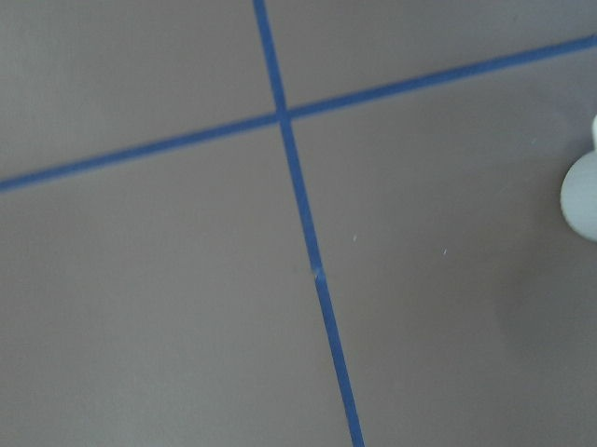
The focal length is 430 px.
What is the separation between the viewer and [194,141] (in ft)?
1.225

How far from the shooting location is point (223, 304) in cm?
38.1

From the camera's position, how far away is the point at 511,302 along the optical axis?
37.7 centimetres

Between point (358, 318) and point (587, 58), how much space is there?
0.294m

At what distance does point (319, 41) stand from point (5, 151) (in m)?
0.288

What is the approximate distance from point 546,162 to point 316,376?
27.1cm

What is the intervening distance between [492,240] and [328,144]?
6.47 inches

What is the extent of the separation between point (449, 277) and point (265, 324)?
6.52 inches

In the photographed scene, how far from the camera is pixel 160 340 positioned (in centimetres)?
38.4

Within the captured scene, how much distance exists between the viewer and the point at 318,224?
0.377m

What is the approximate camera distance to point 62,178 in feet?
1.236

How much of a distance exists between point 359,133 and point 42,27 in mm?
287

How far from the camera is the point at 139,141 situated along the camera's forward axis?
0.374 metres

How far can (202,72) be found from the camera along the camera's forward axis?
1.214ft

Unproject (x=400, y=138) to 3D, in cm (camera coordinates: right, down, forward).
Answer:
(8.7, -7.5, 37.1)

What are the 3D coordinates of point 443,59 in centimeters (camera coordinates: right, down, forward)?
(12.2, -14.1, 36.7)

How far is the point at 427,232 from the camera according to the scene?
1.232 feet

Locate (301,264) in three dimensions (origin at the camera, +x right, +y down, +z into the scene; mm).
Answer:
(2, 34, 378)
